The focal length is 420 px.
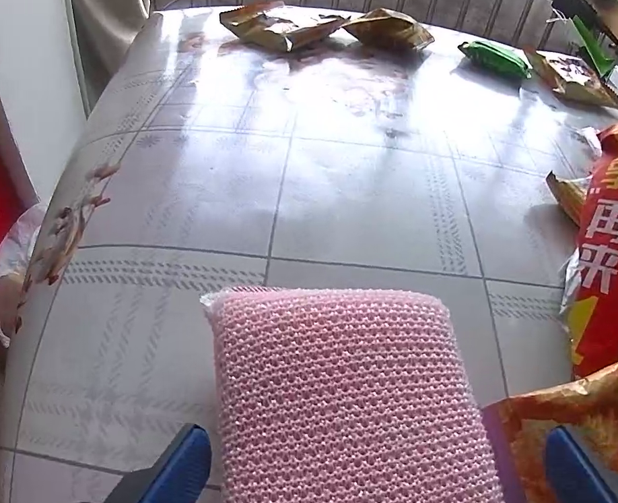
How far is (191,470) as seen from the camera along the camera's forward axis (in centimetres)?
9.6

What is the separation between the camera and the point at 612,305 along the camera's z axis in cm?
12.9

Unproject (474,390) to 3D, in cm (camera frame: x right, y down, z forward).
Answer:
(6.4, 5.3, 14.6)

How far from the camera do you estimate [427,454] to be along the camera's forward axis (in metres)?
0.100

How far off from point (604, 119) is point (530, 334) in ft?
1.101

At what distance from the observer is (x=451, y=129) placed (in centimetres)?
27.3

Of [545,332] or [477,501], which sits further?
[545,332]

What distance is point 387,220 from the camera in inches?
8.07

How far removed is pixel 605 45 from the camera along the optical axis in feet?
3.491

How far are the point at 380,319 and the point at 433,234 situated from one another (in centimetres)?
9.1

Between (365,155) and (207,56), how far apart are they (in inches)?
7.66

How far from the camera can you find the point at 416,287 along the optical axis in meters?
0.178

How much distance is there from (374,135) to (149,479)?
9.06 inches

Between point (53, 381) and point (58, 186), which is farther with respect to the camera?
point (58, 186)

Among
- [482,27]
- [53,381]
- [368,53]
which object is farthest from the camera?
[482,27]

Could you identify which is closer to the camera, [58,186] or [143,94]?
[58,186]

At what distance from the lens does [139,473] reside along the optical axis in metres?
0.082

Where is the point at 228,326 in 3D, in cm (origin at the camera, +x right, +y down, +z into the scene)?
(-2.5, 2.2, 12.3)

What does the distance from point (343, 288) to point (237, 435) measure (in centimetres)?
8.8

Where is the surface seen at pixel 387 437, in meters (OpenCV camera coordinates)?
(0.021, 0.050, 0.104)

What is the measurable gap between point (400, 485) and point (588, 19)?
1.674 meters

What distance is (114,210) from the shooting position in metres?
0.201

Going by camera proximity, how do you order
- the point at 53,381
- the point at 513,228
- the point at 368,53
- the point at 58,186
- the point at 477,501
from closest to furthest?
the point at 477,501, the point at 53,381, the point at 513,228, the point at 58,186, the point at 368,53
